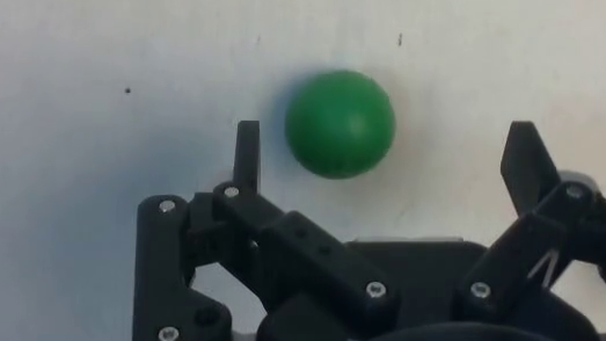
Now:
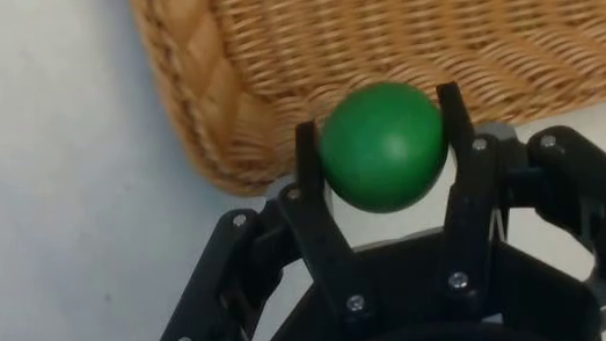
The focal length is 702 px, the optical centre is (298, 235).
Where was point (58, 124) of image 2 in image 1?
out of view
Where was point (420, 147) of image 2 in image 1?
moved
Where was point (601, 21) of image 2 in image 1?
out of view
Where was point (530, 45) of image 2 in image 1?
out of view
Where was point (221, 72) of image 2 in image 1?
out of view
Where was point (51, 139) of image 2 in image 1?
out of view
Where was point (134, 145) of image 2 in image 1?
out of view
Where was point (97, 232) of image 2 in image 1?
out of view
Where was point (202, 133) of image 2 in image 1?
out of view
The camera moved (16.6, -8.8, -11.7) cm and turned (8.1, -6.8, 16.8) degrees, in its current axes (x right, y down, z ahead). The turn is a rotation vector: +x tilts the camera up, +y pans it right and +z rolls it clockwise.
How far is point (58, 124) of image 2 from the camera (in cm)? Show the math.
In image 1: out of view, so can't triangulate
Depth ≈ 36.2 cm
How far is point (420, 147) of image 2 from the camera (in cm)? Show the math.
In image 1: it moved, so can't triangulate
Depth ≈ 19.6 cm
